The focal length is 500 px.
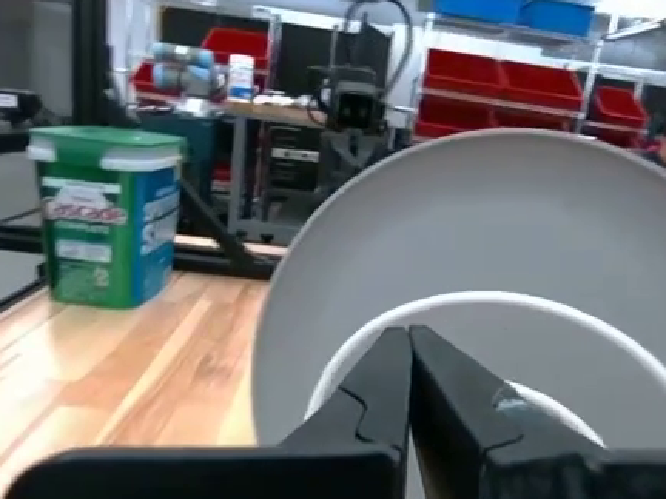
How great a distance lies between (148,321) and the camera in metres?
0.565

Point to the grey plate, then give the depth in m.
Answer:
[540,271], 0.235 m

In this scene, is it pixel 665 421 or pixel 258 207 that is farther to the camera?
pixel 258 207

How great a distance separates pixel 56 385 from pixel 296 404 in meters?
0.267

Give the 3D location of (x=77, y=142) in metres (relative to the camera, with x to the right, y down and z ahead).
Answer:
(-0.262, -0.110, 0.522)

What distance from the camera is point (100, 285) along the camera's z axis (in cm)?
57.4

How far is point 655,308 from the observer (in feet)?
0.731

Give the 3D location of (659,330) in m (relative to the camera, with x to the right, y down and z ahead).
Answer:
(0.153, 0.038, 0.221)

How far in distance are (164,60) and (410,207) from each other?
2.550 m

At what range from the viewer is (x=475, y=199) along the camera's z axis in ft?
0.807

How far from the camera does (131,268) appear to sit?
0.571 meters

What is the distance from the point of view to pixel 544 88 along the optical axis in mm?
3430

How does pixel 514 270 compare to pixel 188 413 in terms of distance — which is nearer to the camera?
pixel 514 270

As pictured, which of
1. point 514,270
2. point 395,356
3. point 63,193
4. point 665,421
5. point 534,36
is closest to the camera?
point 395,356

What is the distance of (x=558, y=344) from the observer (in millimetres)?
196

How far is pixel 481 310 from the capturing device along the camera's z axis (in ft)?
0.654

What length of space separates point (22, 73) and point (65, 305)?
4905 millimetres

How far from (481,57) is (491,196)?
11.746ft
